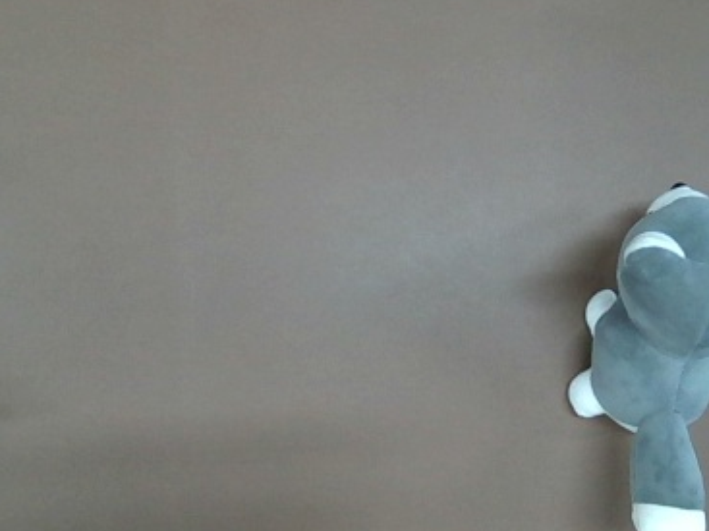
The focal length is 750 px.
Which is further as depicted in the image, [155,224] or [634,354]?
[155,224]

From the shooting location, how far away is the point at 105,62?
670mm

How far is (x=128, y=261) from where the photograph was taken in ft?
2.16

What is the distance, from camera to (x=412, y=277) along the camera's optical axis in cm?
65.9

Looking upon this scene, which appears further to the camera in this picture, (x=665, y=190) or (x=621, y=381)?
(x=665, y=190)

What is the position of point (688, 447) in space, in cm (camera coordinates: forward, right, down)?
(55.7, 25.5, 13.8)

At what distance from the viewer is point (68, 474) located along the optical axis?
646mm

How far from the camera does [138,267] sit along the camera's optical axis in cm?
65.8

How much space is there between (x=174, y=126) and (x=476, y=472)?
0.40 m

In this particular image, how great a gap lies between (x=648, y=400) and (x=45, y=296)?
51.1 cm

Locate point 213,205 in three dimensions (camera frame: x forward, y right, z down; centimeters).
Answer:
(66.2, -12.3, -5.2)

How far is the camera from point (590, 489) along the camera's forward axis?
2.122 feet

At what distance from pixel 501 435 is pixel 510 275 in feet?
0.46

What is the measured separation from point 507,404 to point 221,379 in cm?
25.1

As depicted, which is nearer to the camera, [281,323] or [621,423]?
[621,423]

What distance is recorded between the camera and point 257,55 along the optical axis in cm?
67.1

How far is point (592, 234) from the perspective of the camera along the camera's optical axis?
26.06 inches
